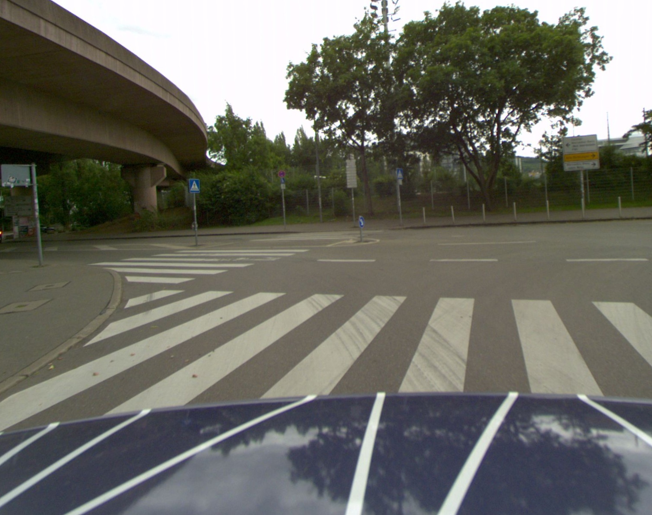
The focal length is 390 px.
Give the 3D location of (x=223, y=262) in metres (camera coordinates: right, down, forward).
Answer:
(-2.97, 0.07, 12.62)

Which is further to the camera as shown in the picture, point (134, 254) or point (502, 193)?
point (502, 193)

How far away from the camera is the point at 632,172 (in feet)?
76.0

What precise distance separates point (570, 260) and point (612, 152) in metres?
20.9

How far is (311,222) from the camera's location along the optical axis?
29388mm

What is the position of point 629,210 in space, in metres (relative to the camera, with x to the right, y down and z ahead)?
(16.09, -2.33, 18.51)

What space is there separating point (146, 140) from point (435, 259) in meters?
32.2

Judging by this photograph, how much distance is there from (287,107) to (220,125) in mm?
48062

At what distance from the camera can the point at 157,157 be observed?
120 ft

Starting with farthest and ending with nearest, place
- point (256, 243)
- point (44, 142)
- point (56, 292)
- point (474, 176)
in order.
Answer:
point (474, 176)
point (44, 142)
point (256, 243)
point (56, 292)

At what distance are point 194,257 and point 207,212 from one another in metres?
22.0

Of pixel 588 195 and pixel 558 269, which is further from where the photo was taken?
pixel 588 195

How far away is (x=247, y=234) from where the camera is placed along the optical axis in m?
25.4

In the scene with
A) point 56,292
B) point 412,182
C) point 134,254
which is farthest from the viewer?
point 412,182

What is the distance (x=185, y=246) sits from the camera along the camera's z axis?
65.2ft

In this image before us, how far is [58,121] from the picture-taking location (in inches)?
826

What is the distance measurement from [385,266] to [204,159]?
63.9 meters

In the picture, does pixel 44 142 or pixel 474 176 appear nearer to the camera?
pixel 44 142

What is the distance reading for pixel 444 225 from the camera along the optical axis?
64.0ft

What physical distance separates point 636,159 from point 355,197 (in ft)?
68.7

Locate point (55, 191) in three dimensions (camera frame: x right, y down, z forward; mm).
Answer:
(-43326, -11280, 70247)

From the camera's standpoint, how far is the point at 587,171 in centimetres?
2372

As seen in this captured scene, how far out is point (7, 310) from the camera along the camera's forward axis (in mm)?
7464
